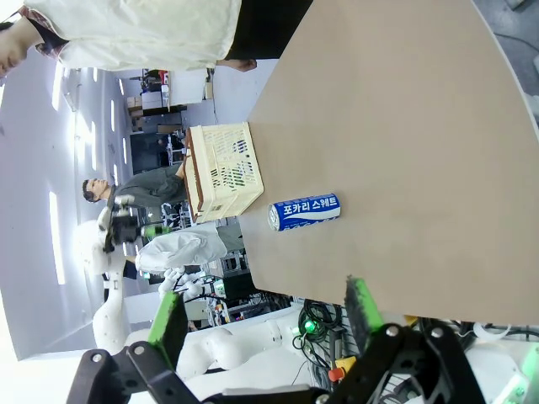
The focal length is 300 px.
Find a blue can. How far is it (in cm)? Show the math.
Position in the image: (301, 212)
Endpoints: (268, 219), (339, 203)
Span in the image = √((339 − 268)² + (219 − 203)²) = 73 px
Actual span ≈ 13.9 cm
Depth = focal length × actual span / span in the image = 300 × 13.9 / 73 = 57.1 cm
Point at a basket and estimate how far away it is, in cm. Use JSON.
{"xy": [223, 180], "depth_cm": 91.6}
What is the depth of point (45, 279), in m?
2.296
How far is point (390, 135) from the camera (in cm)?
41.2
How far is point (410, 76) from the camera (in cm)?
34.7
